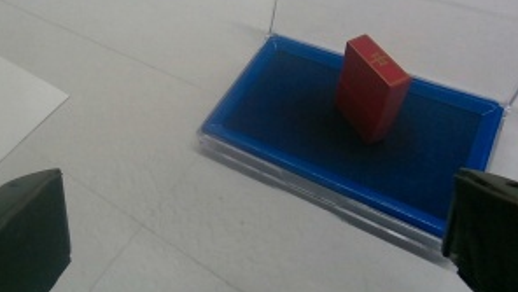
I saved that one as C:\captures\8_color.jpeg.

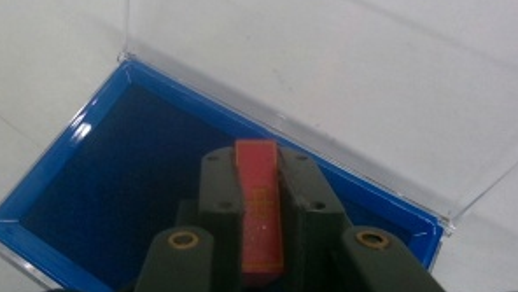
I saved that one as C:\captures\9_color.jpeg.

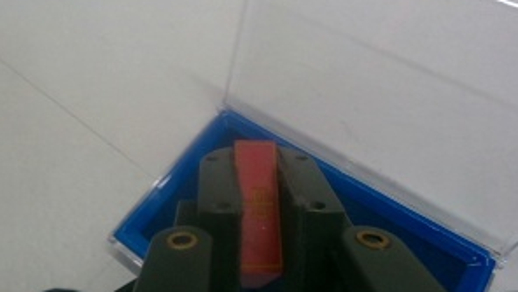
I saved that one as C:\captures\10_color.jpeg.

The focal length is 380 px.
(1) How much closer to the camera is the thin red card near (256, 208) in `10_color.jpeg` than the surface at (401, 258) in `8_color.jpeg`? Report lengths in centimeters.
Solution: 8.7 cm
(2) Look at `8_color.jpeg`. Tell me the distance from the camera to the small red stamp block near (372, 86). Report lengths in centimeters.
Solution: 17.7 cm
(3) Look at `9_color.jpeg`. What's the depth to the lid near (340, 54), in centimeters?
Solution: 18.1 cm
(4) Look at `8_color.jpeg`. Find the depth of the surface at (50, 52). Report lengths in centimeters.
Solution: 27.0 cm
